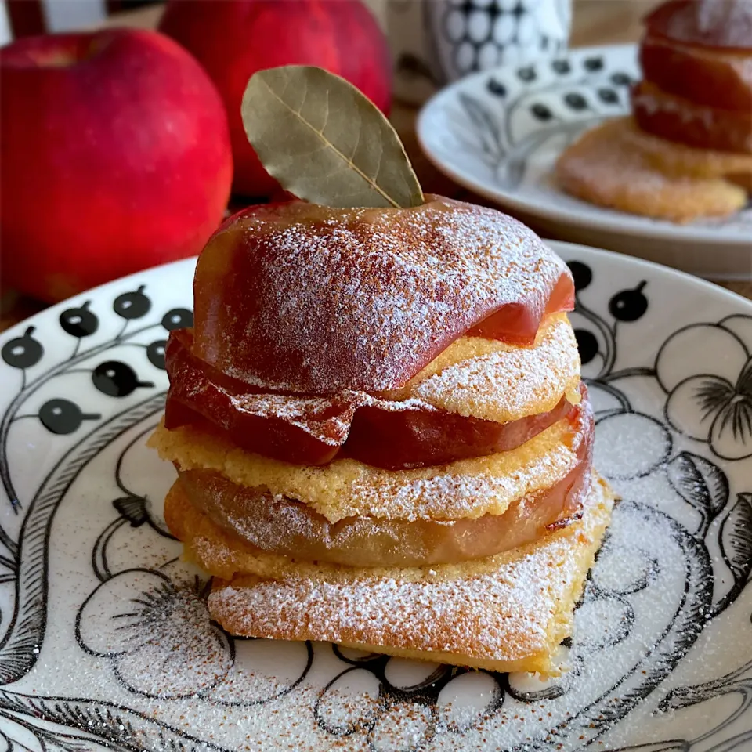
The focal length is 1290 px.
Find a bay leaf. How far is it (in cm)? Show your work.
Position in the image: (327, 140)
Opposite edges: (248, 85), (419, 204)
Apparent size = sqrt((419 - 248)**2 + (204 - 85)**2) = 208 px
Physical size ~ 3.8 cm
Depth = focal length * physical size / apparent size = 1290 * 3.8 / 208 = 23.6 cm
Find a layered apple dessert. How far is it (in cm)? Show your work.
Position in the image: (385, 435)
Opposite edges: (272, 207), (503, 670)
Apparent size = sqrt((503 - 272)**2 + (670 - 207)**2) = 517 px
Physical size ~ 8.9 cm
Depth = focal length * physical size / apparent size = 1290 * 8.9 / 517 = 22.2 cm
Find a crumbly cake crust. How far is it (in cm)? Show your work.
Position in the image: (390, 485)
Opposite edges: (161, 457), (562, 475)
Apparent size = sqrt((562 - 161)**2 + (475 - 457)**2) = 401 px
Physical size ~ 6.9 cm
Depth = focal length * physical size / apparent size = 1290 * 6.9 / 401 = 22.2 cm
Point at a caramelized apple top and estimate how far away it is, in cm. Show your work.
Position in the image: (365, 293)
Opposite edges: (196, 312), (565, 268)
Apparent size = sqrt((565 - 196)**2 + (312 - 268)**2) = 372 px
Physical size ~ 6.4 cm
Depth = focal length * physical size / apparent size = 1290 * 6.4 / 372 = 22.2 cm
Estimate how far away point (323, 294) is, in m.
0.22
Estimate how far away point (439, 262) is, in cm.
22.1
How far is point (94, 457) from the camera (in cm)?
26.8
